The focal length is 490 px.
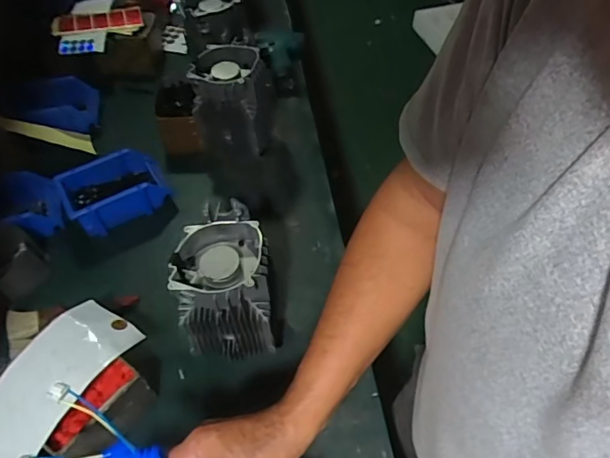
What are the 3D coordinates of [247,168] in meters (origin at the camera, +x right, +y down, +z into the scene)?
(-0.119, -0.125, 0.996)

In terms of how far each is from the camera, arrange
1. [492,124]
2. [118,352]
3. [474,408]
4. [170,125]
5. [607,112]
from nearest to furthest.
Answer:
[607,112] → [492,124] → [474,408] → [118,352] → [170,125]

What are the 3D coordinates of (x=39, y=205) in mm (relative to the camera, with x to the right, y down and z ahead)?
(-524, -47, 959)

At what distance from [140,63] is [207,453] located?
1.07 metres

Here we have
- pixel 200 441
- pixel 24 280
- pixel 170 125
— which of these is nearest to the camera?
pixel 200 441

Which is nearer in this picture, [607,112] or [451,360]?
[607,112]

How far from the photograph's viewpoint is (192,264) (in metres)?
0.65

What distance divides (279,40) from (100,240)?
67.5cm

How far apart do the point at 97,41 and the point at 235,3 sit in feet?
1.22

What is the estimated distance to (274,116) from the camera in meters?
1.07

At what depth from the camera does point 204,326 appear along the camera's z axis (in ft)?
2.09

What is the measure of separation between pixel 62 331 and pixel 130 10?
89.6 centimetres

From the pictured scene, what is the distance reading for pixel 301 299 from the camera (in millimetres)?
799

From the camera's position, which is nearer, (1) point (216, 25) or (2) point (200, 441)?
(2) point (200, 441)

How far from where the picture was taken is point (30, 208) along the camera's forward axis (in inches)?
37.68

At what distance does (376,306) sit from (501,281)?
7.79 inches

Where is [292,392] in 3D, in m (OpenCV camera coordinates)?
(-0.011, 0.146, 0.433)

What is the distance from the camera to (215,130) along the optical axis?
0.94 m

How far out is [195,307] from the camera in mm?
623

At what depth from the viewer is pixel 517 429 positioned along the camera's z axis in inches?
10.27

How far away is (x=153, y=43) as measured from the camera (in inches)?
49.23

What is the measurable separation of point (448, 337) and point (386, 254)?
0.13m
